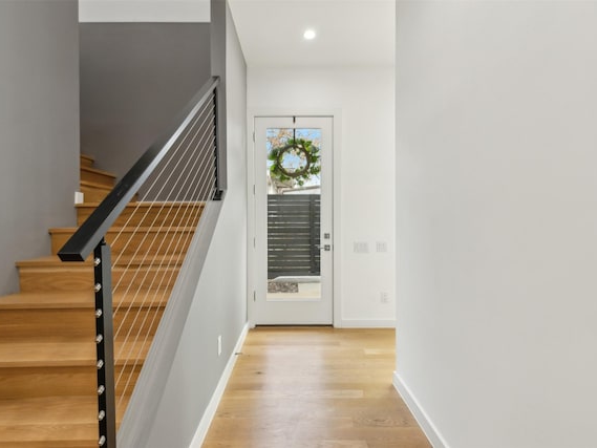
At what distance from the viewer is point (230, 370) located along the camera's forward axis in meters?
2.68

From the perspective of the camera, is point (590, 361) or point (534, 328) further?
point (534, 328)

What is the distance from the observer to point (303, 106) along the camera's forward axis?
12.6ft

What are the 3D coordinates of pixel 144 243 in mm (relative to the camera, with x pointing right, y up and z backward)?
(-939, -121, -2213)

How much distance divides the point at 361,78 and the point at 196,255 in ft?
9.31

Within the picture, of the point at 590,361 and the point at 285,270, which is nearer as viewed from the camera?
the point at 590,361

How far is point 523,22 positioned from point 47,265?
242 centimetres

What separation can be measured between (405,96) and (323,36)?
1.35m

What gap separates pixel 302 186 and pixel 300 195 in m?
0.10

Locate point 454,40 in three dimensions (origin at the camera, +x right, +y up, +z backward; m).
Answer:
(0.67, 0.78, -1.58)

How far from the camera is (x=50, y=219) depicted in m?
2.35

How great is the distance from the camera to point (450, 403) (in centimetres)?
164

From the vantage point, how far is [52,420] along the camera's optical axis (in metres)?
1.33

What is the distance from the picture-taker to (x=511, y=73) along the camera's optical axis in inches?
46.3

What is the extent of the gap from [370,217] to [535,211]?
9.17ft

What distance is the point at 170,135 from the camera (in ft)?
5.21

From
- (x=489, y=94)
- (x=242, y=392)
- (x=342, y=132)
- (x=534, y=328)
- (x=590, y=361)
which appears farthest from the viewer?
(x=342, y=132)

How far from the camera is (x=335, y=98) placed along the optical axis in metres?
3.85

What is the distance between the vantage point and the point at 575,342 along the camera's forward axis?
0.94 metres

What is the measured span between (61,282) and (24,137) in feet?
2.89

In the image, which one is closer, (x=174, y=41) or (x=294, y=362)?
(x=294, y=362)

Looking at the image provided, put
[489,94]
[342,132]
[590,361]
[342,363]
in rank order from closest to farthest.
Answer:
[590,361] < [489,94] < [342,363] < [342,132]

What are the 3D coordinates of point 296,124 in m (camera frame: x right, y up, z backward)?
(-0.02, 1.06, -3.88)
